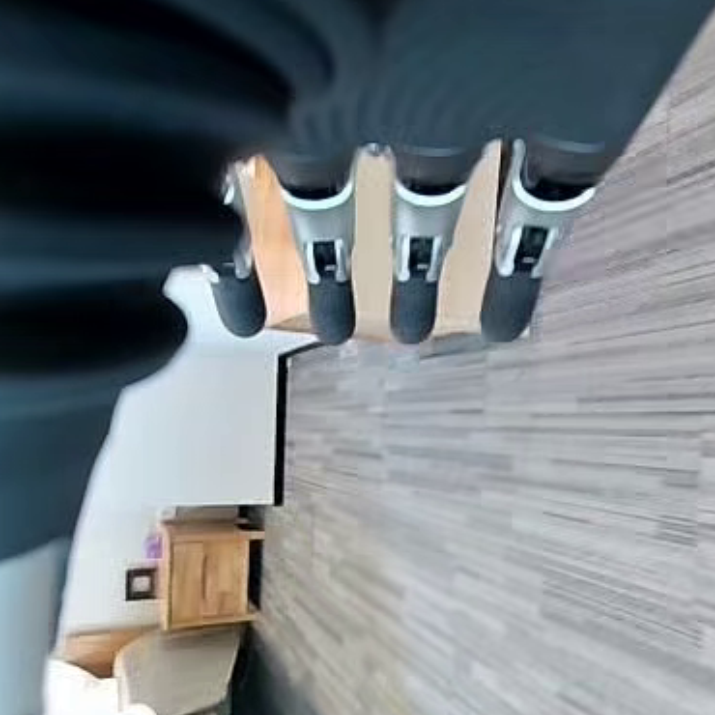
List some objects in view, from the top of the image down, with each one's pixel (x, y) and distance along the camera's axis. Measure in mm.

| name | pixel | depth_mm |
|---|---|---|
| wooden nightstand | [203, 569] | 2128 |
| dark picture frame | [140, 582] | 2263 |

